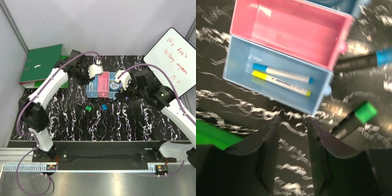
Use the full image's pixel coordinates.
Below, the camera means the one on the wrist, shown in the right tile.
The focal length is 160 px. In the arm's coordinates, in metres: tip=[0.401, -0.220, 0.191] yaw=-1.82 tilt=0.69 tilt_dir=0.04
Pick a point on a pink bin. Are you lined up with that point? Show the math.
Pink bin: at (287, 28)
Going straight down, the gripper lands at: (314, 92)
Offset right in the picture ≈ -0.054 m
Offset up in the picture ≈ 0.117 m
Picture right, in the arm's axes = (cos(yaw), sin(yaw)) = (cos(-1.82), sin(-1.82)) = (-0.247, -0.969)
Picture up, in the arm's axes = (-sin(yaw), cos(yaw)) = (0.969, -0.247)
Move = offset right × picture right + offset up × picture up = -0.054 × (-0.247, -0.969) + 0.117 × (0.969, -0.247) = (0.127, 0.023) m
New position = tip + move = (0.401, -0.220) + (0.127, 0.023) = (0.528, -0.197) m
Length of the move = √(0.127² + 0.023²) = 0.129 m
Lined up (within 0.02 m)? 0.129 ≥ 0.02, so no
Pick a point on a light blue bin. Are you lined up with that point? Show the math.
Light blue bin: at (246, 69)
Going straight down, the gripper lands at: (314, 92)
Offset right in the picture ≈ -0.141 m
Offset up in the picture ≈ 0.040 m
Picture right, in the arm's axes = (cos(yaw), sin(yaw)) = (cos(-1.82), sin(-1.82)) = (-0.247, -0.969)
Picture up, in the arm's axes = (-sin(yaw), cos(yaw)) = (0.969, -0.247)
Move = offset right × picture right + offset up × picture up = -0.141 × (-0.247, -0.969) + 0.040 × (0.969, -0.247) = (0.074, 0.127) m
New position = tip + move = (0.401, -0.220) + (0.074, 0.127) = (0.475, -0.093) m
Length of the move = √(0.074² + 0.127²) = 0.147 m
Lined up (within 0.02 m)? 0.147 ≥ 0.02, so no
